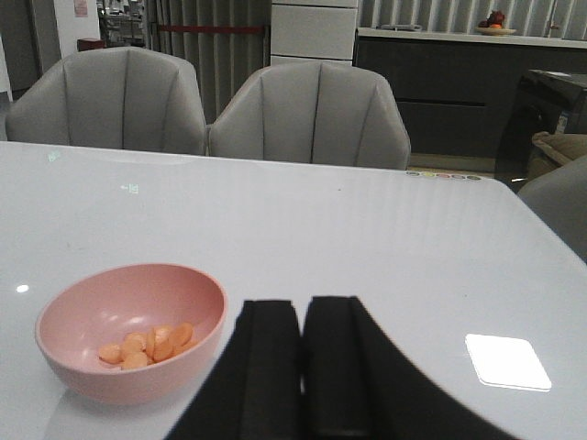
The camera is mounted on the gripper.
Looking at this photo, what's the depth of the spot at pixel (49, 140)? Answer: About 111.1cm.
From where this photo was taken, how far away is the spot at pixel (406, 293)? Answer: About 49.8cm.
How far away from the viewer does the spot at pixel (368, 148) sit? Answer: About 109.5cm.
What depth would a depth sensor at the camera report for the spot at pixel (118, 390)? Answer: About 29.3cm.
